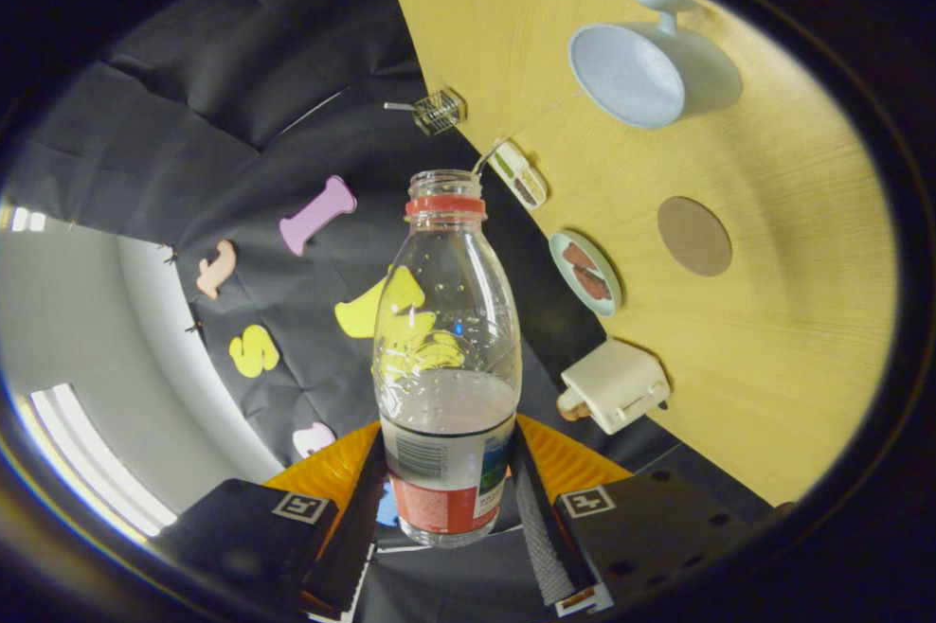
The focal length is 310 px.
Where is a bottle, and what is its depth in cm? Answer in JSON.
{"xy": [445, 354], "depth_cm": 9.9}
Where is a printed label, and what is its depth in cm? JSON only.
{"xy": [445, 468], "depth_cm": 9.6}
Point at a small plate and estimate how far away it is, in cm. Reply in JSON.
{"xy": [601, 271], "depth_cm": 39.6}
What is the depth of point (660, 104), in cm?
8.4
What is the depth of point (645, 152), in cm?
19.7
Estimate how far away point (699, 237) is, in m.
0.195
